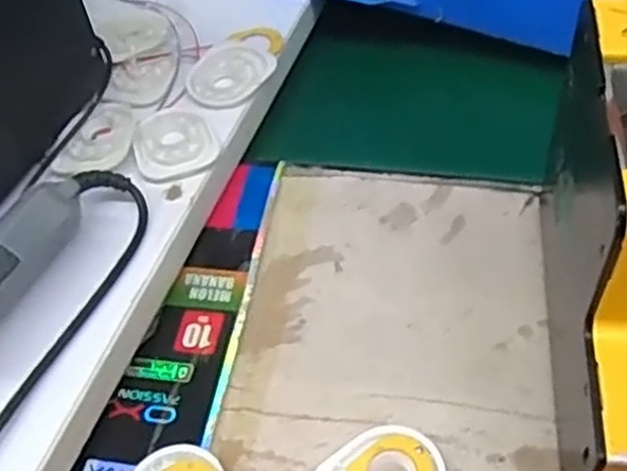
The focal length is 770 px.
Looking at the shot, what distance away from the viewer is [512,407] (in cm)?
37.4

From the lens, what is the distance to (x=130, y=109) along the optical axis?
0.474m

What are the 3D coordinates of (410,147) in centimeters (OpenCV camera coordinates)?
(7.5, -6.8, 59.4)

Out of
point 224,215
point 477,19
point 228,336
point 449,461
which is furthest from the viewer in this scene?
point 477,19

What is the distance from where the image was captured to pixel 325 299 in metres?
0.420

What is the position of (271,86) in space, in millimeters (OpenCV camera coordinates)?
(-27, -97, 500)

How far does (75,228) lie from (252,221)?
0.333 ft

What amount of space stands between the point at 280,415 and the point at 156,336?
8.4cm

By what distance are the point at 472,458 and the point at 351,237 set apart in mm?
144

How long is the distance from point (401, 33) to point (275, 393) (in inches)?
12.07

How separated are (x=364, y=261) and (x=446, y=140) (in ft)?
0.617

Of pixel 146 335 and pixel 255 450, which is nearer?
pixel 255 450

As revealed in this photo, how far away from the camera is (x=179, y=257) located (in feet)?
1.426

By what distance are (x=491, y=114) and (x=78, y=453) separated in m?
0.369

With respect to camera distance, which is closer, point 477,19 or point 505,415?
point 505,415

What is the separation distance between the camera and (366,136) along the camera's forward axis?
600 millimetres

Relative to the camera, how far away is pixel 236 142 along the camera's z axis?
0.470 m

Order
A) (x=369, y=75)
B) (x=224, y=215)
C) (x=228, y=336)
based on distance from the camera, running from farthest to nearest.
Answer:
(x=369, y=75) > (x=224, y=215) > (x=228, y=336)

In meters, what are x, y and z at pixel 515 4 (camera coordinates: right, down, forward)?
(0.131, -0.149, 0.498)

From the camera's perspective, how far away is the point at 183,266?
17.29 inches

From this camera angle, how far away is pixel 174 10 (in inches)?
21.31

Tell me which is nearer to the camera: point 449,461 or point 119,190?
point 449,461

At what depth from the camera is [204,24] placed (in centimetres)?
53.0
